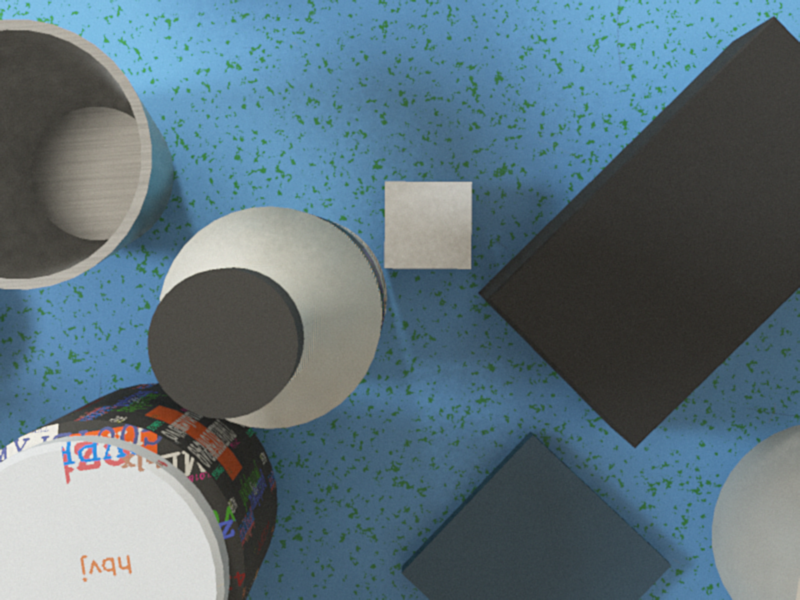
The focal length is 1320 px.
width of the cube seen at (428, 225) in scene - 1.2in.
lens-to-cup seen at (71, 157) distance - 19.2in.
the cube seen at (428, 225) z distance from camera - 18.2in.
